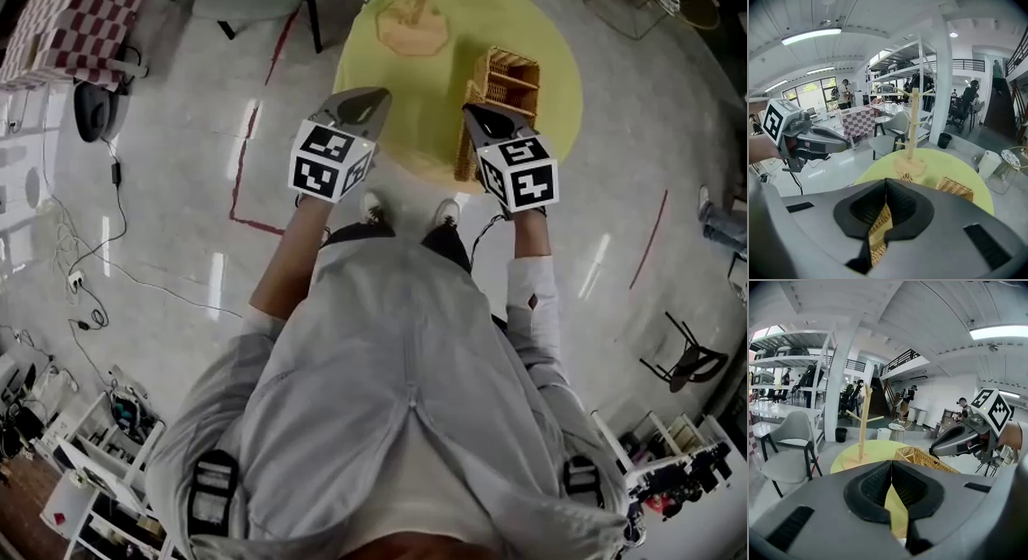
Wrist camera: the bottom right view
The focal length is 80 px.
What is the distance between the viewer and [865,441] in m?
0.567

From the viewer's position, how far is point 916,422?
4139mm

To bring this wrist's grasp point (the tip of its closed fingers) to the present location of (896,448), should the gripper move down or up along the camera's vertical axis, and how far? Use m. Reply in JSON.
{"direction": "down", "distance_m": 0.152}

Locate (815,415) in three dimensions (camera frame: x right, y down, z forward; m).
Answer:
(-1.191, -0.082, 1.098)

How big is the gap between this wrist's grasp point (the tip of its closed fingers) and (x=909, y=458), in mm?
309

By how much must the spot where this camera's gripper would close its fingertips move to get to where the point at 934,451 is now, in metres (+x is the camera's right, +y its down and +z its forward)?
(0.097, 0.021, 0.058)

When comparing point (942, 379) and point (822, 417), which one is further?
point (942, 379)

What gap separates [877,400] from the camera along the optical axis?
15.430ft

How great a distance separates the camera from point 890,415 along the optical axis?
166.41 inches

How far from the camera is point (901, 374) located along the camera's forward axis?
4.095 meters

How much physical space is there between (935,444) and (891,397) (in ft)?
15.036

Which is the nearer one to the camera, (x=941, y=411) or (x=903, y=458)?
(x=903, y=458)

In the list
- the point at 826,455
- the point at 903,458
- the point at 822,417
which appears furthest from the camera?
the point at 822,417

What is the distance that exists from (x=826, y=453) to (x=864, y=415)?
143.9 cm

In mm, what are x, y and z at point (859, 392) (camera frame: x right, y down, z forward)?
(-886, -834, 2356)

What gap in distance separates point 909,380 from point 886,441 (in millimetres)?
5227

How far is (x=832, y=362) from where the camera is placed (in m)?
1.119

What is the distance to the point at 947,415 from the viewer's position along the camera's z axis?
279.4 centimetres

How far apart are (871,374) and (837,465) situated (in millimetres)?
3651

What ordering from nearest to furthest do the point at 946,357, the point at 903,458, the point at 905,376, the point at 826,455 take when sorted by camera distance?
the point at 903,458 < the point at 826,455 < the point at 946,357 < the point at 905,376

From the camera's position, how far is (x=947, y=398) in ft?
9.475

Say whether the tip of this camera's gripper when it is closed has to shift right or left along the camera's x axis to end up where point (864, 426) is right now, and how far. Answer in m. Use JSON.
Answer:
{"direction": "left", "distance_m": 0.101}

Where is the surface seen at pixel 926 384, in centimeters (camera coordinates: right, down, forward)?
(196.5, -183.7, 378.6)

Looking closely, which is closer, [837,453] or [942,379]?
[837,453]

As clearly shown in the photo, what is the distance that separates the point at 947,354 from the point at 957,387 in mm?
1422

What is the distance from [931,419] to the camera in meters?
3.564

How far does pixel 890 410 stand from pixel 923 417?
1887mm
